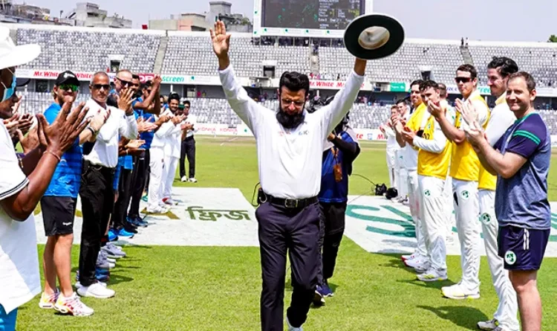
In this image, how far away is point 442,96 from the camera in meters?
7.61

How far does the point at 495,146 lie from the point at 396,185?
992 cm

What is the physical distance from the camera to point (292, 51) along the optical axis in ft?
189

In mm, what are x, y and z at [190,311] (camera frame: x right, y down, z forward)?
(-825, 1365, 6164)

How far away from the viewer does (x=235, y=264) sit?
8.26 m

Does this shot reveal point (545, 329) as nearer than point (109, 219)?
Yes

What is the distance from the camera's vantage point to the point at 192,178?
18234mm

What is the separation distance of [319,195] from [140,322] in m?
2.26

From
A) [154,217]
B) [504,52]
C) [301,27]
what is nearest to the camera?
[154,217]

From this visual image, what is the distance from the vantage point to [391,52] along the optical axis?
16.2 feet

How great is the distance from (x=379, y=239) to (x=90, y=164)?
5.15m

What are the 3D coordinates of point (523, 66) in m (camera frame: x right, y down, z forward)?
(21.92, -8.85, 58.91)

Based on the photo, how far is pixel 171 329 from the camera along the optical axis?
5594 millimetres

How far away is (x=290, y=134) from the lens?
5.16 m

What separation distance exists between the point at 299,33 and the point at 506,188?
46.6 m

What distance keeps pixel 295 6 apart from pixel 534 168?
46.3 metres

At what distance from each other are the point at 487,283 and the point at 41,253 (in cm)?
548

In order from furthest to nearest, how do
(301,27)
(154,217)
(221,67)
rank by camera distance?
(301,27) > (154,217) > (221,67)

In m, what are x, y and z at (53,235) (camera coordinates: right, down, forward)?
(-2.05, 0.64, 5.99)

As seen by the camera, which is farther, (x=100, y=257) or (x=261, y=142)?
(x=100, y=257)

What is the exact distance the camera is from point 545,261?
346 inches

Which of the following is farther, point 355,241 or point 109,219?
point 355,241

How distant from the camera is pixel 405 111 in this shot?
1295 cm
